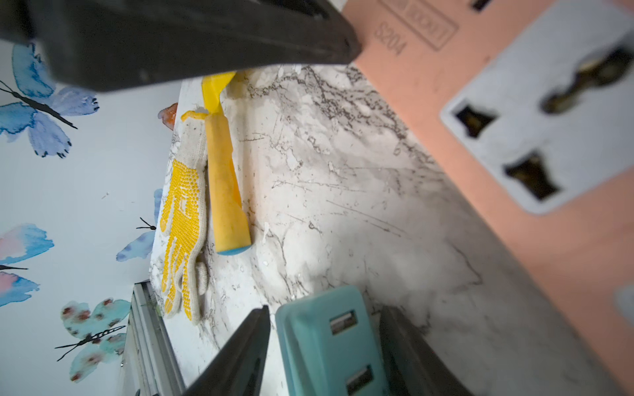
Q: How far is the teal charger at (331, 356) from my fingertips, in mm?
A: Distance is 14 mm.
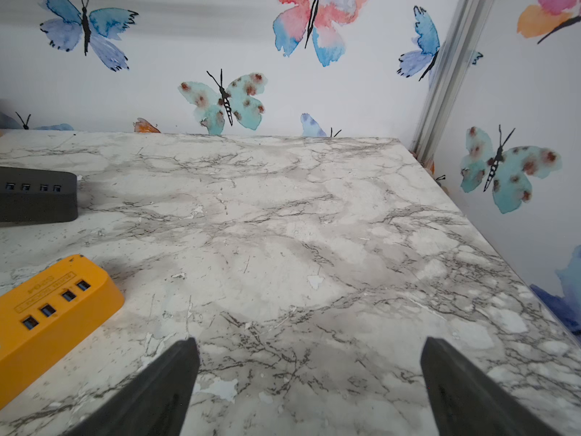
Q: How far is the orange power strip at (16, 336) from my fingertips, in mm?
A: Distance is 187 mm.
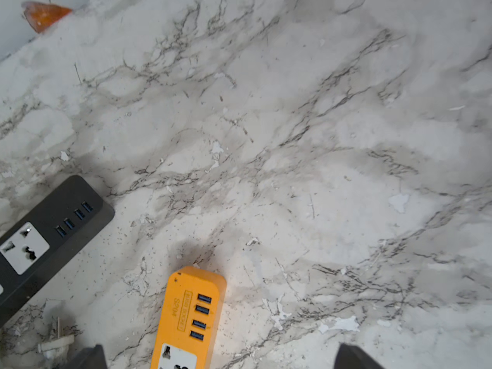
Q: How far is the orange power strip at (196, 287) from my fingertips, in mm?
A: Distance is 136 mm.
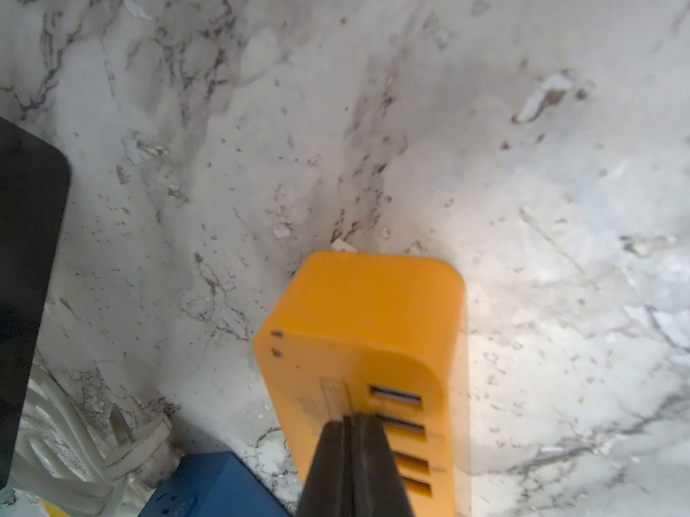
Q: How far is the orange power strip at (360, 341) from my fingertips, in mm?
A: Distance is 30 mm.
